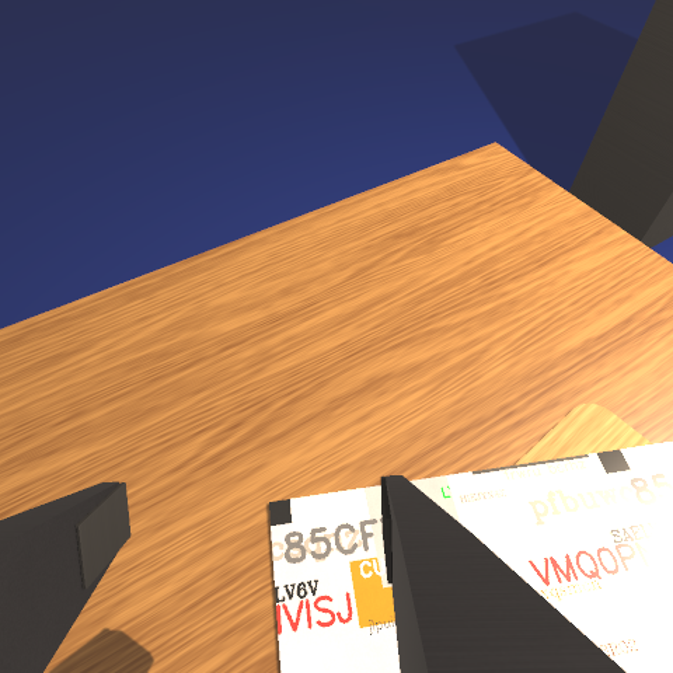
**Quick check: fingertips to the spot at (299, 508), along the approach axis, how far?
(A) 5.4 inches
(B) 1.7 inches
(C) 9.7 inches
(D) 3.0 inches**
(D) 3.0 inches

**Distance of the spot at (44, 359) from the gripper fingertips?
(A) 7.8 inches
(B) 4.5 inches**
(A) 7.8 inches

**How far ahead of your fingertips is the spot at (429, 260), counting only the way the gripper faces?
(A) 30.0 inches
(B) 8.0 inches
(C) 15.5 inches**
(B) 8.0 inches

